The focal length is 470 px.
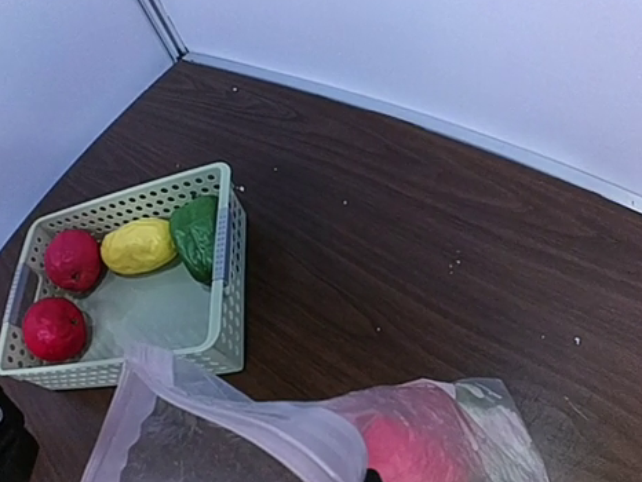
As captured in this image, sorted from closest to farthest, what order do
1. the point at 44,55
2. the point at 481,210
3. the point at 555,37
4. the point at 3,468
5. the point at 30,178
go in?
the point at 3,468 → the point at 555,37 → the point at 481,210 → the point at 44,55 → the point at 30,178

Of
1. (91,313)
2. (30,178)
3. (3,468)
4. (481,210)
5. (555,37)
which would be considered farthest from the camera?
(30,178)

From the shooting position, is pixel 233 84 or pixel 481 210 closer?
pixel 481 210

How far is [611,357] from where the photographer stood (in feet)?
1.123

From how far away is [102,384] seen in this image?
0.460 m

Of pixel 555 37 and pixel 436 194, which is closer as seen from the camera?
pixel 555 37

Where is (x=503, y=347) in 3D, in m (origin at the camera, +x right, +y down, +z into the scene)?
(0.158, 0.093, 0.379)

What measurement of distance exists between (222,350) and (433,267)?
21.1cm

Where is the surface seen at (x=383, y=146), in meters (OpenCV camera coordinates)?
(0.074, -0.112, 0.542)

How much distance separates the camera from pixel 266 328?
45.6 centimetres

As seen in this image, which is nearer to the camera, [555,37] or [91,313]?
[555,37]

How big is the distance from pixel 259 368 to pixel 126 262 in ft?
0.669

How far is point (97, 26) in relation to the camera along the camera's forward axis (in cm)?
70.2

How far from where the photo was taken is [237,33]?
679mm

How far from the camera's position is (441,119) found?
0.544 meters

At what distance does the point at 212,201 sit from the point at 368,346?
8.46 inches

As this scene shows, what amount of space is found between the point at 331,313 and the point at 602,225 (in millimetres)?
287

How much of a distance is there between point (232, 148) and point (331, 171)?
157 mm

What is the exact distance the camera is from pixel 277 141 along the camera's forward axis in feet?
1.958

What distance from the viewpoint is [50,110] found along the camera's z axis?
69.8 centimetres

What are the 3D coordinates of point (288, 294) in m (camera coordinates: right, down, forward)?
(-0.033, 0.053, 0.470)

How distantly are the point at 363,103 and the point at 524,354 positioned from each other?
14.84 inches

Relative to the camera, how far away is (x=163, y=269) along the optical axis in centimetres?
52.8
